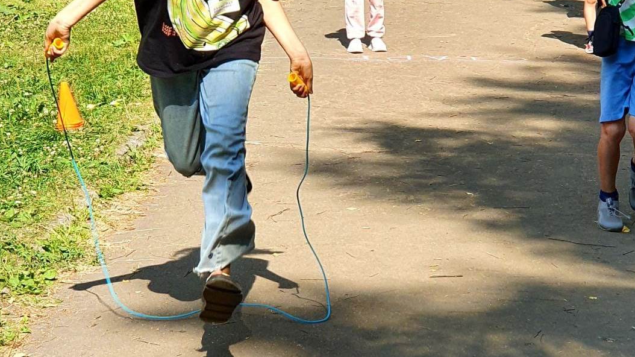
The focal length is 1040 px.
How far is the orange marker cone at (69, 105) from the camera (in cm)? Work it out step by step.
Opposite edges: (65, 81), (65, 130)
Actual size ≈ 25.3 cm
Size in the image = 130 - 81 = 49 px
Depth = focal length * actual size / size in the image = 1040 * 25.3 / 49 = 537.0 cm
